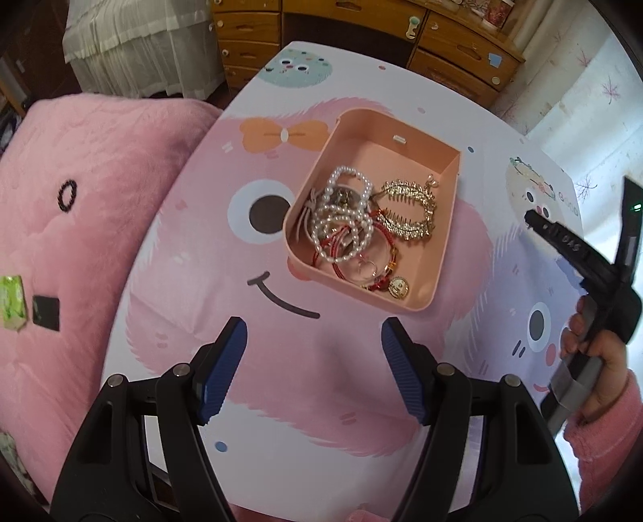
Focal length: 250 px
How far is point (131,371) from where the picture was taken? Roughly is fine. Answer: About 182 mm
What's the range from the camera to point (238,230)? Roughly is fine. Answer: About 231 mm
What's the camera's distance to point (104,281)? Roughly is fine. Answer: About 359 mm
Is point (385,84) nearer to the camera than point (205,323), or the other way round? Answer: Point (205,323)
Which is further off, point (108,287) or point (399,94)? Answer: Point (108,287)
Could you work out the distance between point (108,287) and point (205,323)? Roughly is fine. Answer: About 352 mm
